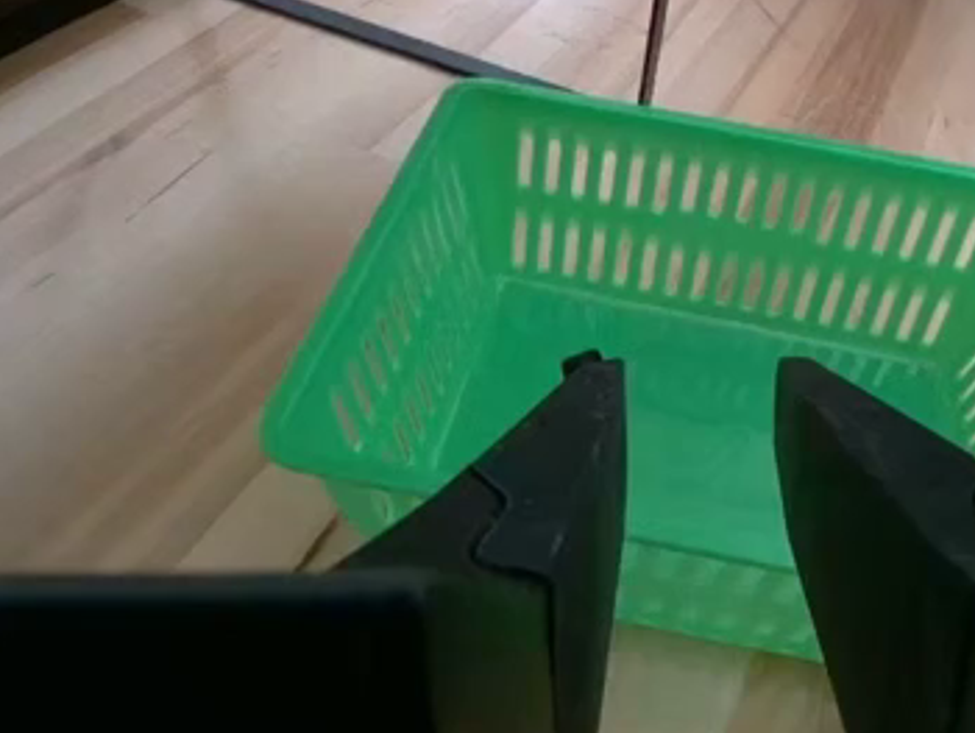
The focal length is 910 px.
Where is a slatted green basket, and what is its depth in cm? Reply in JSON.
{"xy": [700, 268], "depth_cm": 24.2}
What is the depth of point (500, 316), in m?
0.247
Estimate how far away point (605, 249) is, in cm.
24.2
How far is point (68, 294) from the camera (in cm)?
23.9
